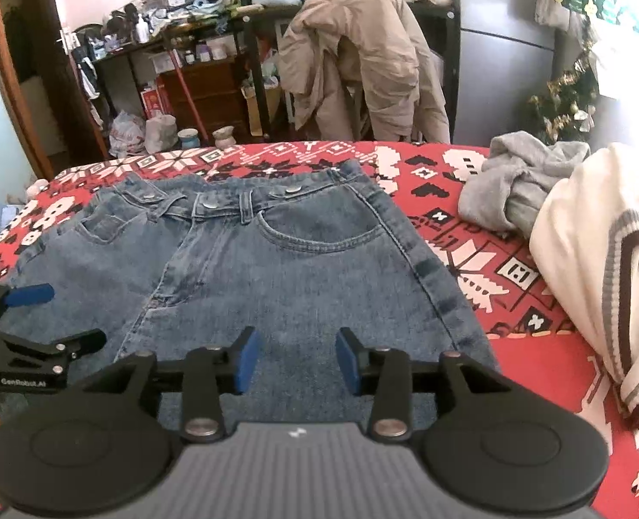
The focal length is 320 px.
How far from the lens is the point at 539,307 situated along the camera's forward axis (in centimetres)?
22.3

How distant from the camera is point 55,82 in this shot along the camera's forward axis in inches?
64.44

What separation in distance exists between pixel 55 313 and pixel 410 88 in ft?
3.326

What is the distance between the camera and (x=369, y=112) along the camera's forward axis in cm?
103.3

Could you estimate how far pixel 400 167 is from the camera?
0.394 m

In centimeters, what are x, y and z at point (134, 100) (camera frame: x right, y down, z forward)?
(-139.9, -122.8, 197.0)

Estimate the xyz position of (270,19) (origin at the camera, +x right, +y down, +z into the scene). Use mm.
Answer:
(-214, -1149, 1224)

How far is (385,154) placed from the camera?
419 millimetres

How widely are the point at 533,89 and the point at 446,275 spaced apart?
1550mm

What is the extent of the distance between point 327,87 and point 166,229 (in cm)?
93.3

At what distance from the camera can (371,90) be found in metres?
0.922

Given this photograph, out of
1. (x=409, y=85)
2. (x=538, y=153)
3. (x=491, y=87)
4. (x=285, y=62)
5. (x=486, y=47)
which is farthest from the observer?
(x=491, y=87)

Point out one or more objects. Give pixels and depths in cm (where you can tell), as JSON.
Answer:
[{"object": "denim", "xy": [292, 270], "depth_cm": 25.9}, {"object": "blanket", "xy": [526, 360], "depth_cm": 19.4}, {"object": "cream sweater", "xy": [590, 248]}, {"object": "tan jacket", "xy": [362, 58], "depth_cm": 85.4}, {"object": "grey garment", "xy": [521, 188], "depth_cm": 27.2}]

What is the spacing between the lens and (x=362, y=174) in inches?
13.37

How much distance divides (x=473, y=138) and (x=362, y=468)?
168.9cm

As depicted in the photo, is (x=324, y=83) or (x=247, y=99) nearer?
(x=324, y=83)

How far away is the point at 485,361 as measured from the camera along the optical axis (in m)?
0.179

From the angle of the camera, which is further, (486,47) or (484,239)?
(486,47)
